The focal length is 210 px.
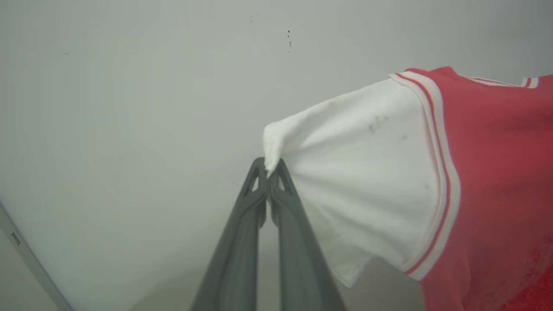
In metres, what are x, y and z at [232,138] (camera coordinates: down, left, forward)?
(-0.026, 0.110, 0.543)

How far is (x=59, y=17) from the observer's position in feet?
1.238

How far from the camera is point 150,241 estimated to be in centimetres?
59.3

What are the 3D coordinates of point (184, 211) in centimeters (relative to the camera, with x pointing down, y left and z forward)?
(17.5, 25.2, 58.1)

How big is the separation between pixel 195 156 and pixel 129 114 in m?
0.179

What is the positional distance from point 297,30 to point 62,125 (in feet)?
1.966

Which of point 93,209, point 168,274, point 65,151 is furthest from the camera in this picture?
point 168,274

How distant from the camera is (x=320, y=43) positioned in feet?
1.674

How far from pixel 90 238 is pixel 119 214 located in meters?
0.118

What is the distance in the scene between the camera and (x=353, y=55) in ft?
1.738

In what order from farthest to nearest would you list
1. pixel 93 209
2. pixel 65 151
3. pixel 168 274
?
1. pixel 168 274
2. pixel 93 209
3. pixel 65 151

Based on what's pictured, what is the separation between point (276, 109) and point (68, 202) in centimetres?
60.0

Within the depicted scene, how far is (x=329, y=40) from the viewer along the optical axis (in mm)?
512

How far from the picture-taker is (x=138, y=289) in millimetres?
634

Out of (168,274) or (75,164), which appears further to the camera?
(168,274)

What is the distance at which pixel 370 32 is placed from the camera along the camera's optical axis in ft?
1.703

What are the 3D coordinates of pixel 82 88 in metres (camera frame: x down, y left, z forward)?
(-0.138, 0.439, 0.462)

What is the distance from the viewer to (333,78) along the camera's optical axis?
21.22 inches

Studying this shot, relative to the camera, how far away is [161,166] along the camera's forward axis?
538 millimetres

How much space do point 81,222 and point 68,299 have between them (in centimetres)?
31.5

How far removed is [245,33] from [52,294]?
36.73 inches

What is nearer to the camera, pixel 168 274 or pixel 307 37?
pixel 307 37

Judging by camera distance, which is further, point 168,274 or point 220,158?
point 168,274
